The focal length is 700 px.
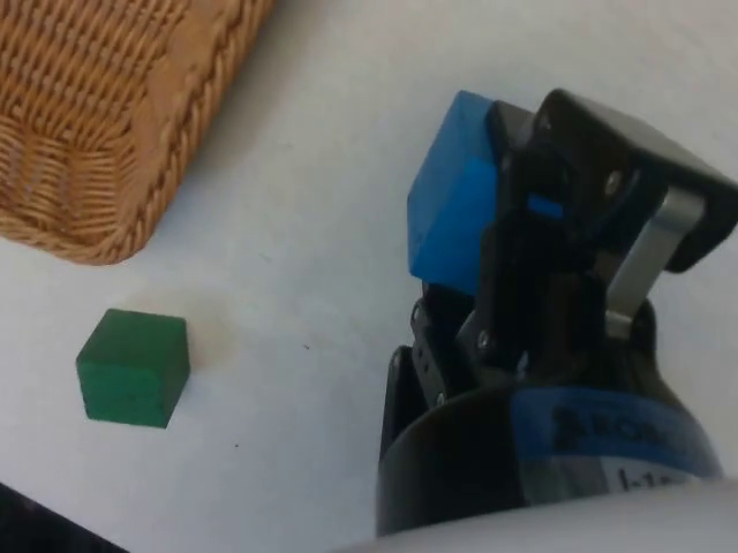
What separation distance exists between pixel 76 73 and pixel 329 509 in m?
0.36

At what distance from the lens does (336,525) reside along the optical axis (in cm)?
55.2

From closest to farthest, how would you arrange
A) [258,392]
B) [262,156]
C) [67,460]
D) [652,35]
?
[652,35], [262,156], [258,392], [67,460]

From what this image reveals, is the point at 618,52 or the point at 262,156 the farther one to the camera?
the point at 262,156

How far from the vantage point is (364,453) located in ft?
1.64

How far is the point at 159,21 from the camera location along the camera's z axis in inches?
12.67

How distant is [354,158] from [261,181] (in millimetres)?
54

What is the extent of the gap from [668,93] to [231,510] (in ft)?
1.40

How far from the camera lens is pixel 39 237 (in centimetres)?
34.2

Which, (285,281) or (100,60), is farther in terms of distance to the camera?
(285,281)

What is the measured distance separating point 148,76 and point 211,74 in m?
0.07

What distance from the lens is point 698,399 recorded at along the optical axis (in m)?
0.45

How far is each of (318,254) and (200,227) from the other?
0.07 meters

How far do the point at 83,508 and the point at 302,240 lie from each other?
0.33 metres

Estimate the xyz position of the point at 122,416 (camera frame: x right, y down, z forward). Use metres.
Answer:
(-0.151, 0.077, 0.428)

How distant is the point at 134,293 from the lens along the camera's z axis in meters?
0.44

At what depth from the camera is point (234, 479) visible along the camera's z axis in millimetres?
531

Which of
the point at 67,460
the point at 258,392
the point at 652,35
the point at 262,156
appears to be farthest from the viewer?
the point at 67,460

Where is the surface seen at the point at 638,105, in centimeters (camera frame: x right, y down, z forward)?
(12.8, -8.9, 34.0)

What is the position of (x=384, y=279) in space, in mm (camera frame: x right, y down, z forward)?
(8, -6, 412)

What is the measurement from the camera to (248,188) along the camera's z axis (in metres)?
0.39

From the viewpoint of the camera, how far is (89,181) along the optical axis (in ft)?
1.19
